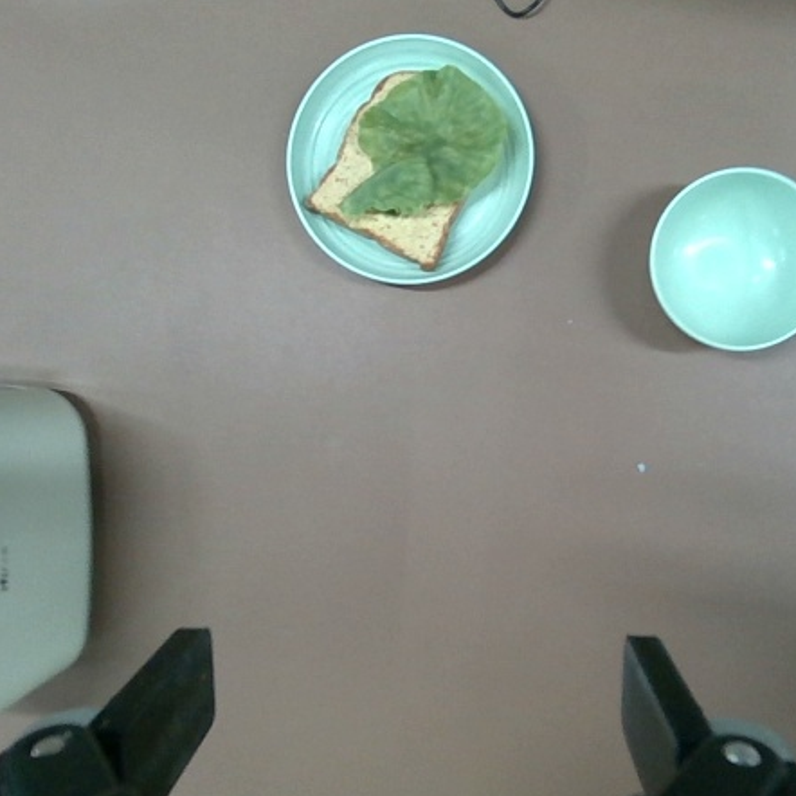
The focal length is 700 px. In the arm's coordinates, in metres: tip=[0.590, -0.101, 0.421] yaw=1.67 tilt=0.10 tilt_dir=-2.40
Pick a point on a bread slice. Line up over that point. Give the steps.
Bread slice: at (415, 238)
Where the gripper would land: (483, 480)
Error right in the image ≈ -0.050 m
Error up in the image ≈ 0.197 m
Image right, in the arm's axes = (cos(yaw), sin(yaw)) = (cos(1.67), sin(1.67)) = (-0.099, 0.995)
Image up, in the arm's axes = (-sin(yaw), cos(yaw)) = (-0.995, -0.099)
Move = error right * image right + error up * image up = -0.050 * (-0.099, 0.995) + 0.197 * (-0.995, -0.099) = (-0.191, -0.069) m
New position = tip + move = (0.590, -0.101) + (-0.191, -0.069) = (0.399, -0.170) m
Length of the move = sqrt((-0.191)^2 + (-0.069)^2) = 0.203 m
Lined up before moving (within 0.02 m)? 0.203 >= 0.02, so no
